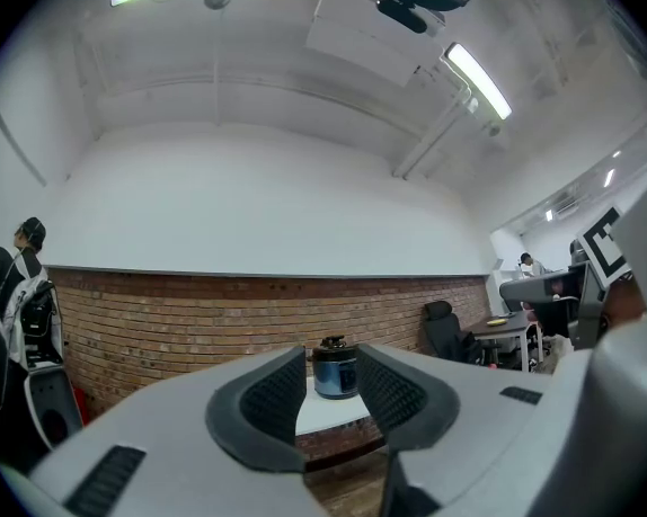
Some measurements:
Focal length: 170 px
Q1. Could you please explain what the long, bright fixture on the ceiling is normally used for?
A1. It is normally used to light up the room.

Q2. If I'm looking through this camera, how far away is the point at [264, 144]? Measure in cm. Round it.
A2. 147

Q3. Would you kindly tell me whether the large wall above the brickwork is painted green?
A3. No, it is white.

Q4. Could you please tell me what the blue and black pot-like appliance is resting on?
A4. It is resting on a white tabletop.

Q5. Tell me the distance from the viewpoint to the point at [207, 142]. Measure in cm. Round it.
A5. 127

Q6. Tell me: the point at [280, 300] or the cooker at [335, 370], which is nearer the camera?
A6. cooker at [335, 370]

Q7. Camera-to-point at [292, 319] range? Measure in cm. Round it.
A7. 110

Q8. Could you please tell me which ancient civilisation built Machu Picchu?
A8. Machu Picchu was built by the Inca civilisation in the fifteenth century.

